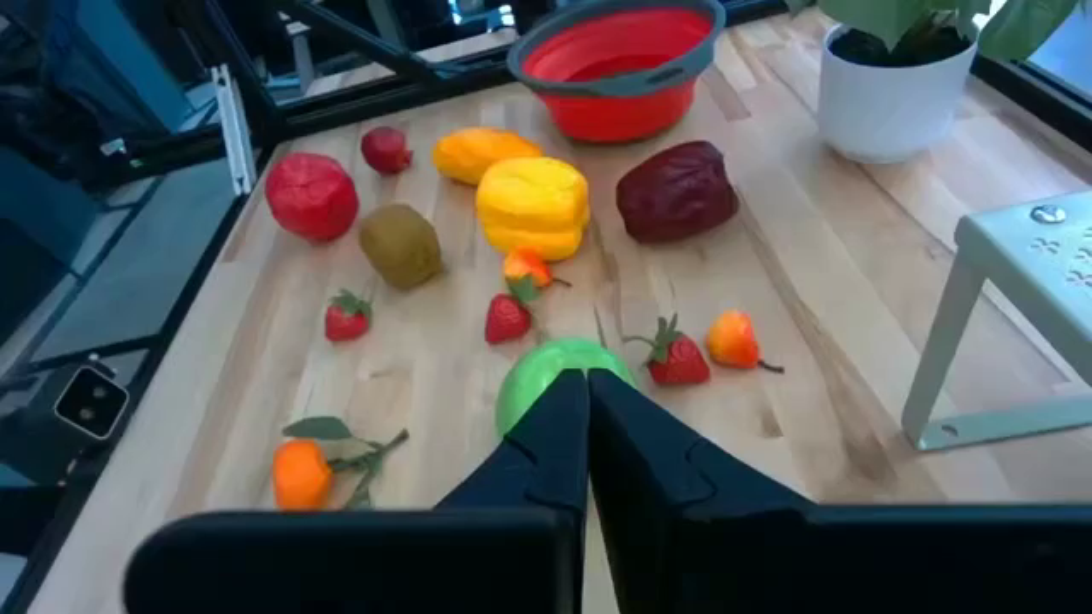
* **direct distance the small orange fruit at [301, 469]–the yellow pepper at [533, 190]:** 9.2 inches
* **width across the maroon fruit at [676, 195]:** 3.0 inches
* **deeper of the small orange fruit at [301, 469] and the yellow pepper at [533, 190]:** the yellow pepper
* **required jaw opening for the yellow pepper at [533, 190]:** 3.2 inches
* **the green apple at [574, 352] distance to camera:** 11.2 inches
